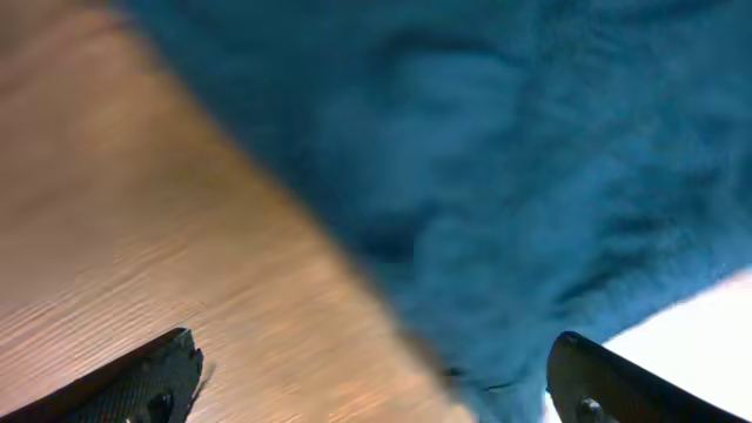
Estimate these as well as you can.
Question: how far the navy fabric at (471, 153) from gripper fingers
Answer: The navy fabric at (471, 153) is located 9.9cm from the end effector's fingertips.

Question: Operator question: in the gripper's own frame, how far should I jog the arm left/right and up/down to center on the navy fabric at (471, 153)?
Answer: To center the navy fabric at (471, 153) on the tool axis, the gripper moves 4.2cm right and 2.6cm up.

